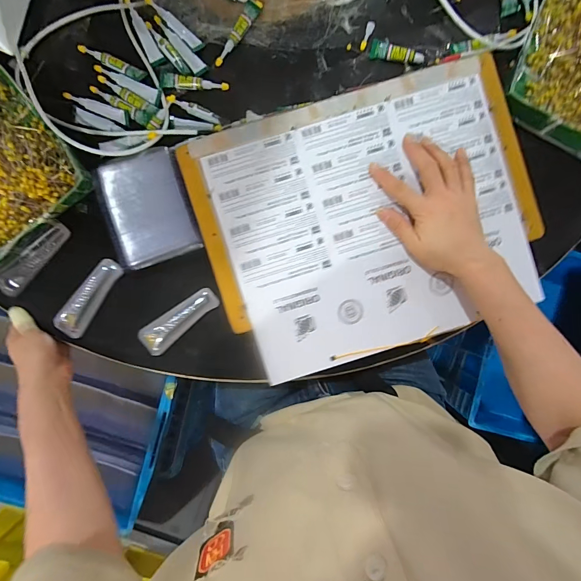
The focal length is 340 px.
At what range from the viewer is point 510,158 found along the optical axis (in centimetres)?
40.7

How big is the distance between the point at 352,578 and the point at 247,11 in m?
0.558

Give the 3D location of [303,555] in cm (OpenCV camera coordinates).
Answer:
(0.7, 14.6, 19.0)

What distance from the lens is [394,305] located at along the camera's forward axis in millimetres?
403

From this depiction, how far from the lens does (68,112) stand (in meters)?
0.421

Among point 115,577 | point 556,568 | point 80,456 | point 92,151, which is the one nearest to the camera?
point 556,568

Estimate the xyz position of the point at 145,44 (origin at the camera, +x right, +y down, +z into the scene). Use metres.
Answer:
(-0.181, -0.306, 0.427)

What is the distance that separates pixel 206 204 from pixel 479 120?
33.6cm

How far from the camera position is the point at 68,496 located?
1.058ft

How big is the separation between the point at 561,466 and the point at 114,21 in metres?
0.677

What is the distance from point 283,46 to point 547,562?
537 millimetres

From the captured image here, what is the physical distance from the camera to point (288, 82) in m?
0.438

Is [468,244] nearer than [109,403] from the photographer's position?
Yes

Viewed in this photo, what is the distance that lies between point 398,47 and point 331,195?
0.215m

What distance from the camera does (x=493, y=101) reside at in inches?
15.88

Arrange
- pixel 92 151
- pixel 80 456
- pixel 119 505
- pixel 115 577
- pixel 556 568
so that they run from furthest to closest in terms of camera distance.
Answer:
1. pixel 119 505
2. pixel 92 151
3. pixel 80 456
4. pixel 115 577
5. pixel 556 568

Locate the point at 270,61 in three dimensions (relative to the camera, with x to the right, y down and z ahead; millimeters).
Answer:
(-25, -292, 437)

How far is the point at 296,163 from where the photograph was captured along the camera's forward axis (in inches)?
15.67

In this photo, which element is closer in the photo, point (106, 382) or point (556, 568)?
point (556, 568)

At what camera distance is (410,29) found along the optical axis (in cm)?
44.1

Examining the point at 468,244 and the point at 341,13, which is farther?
the point at 341,13

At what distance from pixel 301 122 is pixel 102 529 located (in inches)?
18.69

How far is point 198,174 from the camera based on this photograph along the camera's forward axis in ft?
1.297
